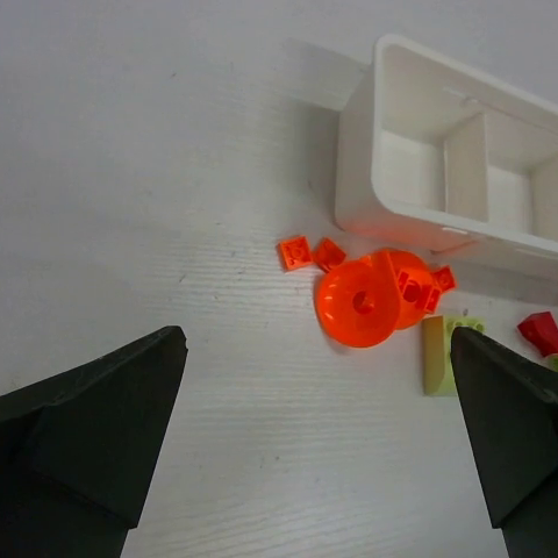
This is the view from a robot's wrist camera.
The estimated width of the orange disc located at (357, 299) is 2 inches.
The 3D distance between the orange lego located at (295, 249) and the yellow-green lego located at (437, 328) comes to 4 inches.
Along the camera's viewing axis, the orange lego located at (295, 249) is 10 inches out.
